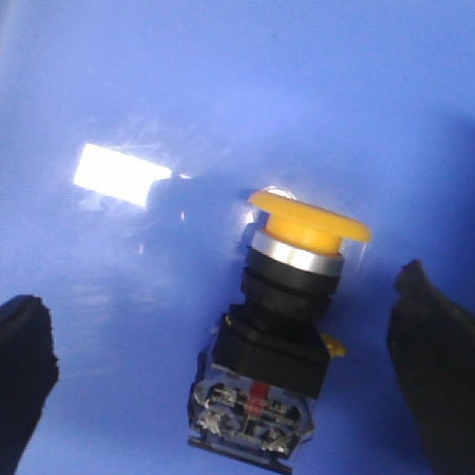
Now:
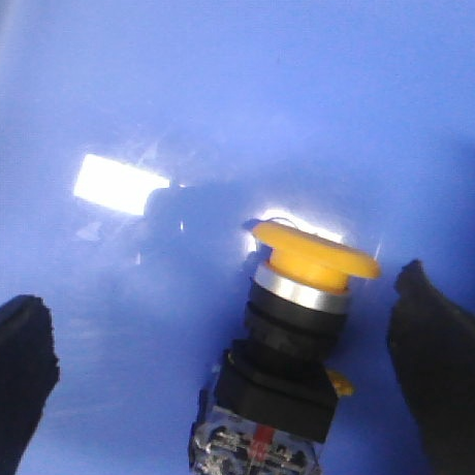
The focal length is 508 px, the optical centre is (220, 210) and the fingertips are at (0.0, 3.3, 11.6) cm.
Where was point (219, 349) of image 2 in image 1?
[217, 315]
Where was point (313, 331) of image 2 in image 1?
[307, 293]
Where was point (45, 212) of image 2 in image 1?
[46, 204]
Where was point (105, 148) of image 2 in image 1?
[105, 136]
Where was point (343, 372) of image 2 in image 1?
[335, 334]
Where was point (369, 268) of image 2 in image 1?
[360, 231]
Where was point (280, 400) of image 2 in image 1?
[275, 357]
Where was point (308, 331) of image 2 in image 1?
[302, 293]
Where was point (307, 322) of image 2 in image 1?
[301, 284]
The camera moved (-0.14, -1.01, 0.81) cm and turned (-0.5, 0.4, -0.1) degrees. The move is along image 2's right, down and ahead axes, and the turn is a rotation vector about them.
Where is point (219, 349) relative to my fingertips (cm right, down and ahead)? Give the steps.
Match in image 1: (217, 315)
Lens distortion: small
Corrected for the turn = (217, 315) rotated by (0.5, -0.4, 0.1) degrees = (213, 310)
Shift in y = 310 − 349 = -39 px
Pixels from centre = 310 − 210 = 100 px
Depth = (focal length × move down − pixels from centre × move ahead) / shift = (508 × (-1.01) − 100 × 0.81) / (-39) = (-513.08 − 81) / (-39) = -594.08 / (-39) = 15.2 cm
Right of the camera = (x − centre x) × depth / focal length = (219 − 220) × 15.2 / 508 = 0.0 cm
Down from the camera = (y − centre y) × depth / focal length = (349 − 210) × 15.2 / 508 = 4.2 cm
Offset = (right, down, depth) − fingertips = (0.0, 4.2, 15.2) − (0.0, 3.3, 11.6) = (0.0, 0.9, 3.6) cm
Is that point where the fingertips would close? no
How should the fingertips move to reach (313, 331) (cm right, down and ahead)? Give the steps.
Match in image 1: (307, 293)
Lens distortion: small
Corrected for the turn = (307, 293) rotated by (0.5, -0.4, 0.1) degrees = (303, 289)
Shift in y = 289 − 331 = -42 px
Pixels from centre = 289 − 210 = 79 px
Depth = (focal length × move down − pixels from centre × move ahead) / shift = (508 × (-1.01) − 79 × 0.81) / (-42) = (-513.08 − 63.99) / (-42) = -577.07 / (-42) = 13.7 cm
Right of the camera = (x − centre x) × depth / focal length = (313 − 220) × 13.7 / 508 = 2.5 cm
Down from the camera = (y − centre y) × depth / focal length = (331 − 210) × 13.7 / 508 = 3.3 cm
Offset = (right, down, depth) − fingertips = (2.5, 3.3, 13.7) − (0.0, 3.3, 11.6) = (2.5, 0.0, 2.1) cm
Is that point where the fingertips would close? no
